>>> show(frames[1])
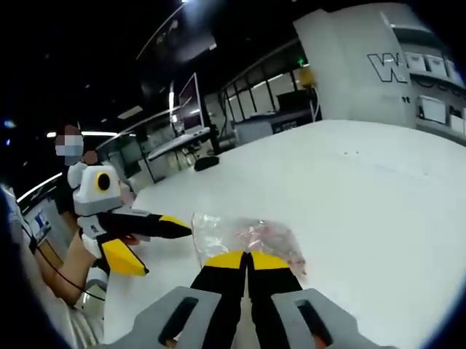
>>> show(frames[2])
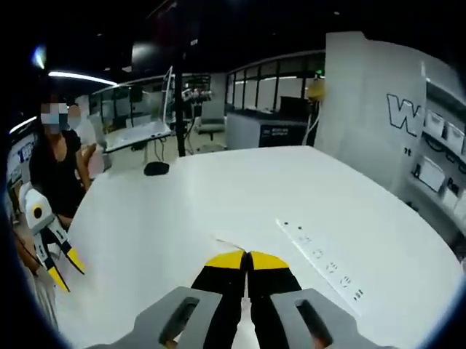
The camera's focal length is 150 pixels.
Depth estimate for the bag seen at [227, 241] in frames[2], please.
27.9 centimetres

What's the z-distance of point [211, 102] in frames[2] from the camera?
257.7 centimetres

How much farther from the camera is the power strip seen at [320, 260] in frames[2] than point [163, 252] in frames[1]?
4.5 centimetres

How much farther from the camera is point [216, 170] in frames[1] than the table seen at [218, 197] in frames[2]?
7.6 centimetres

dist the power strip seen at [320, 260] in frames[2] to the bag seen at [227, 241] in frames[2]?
18.8 centimetres

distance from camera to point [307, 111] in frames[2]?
214.8 centimetres

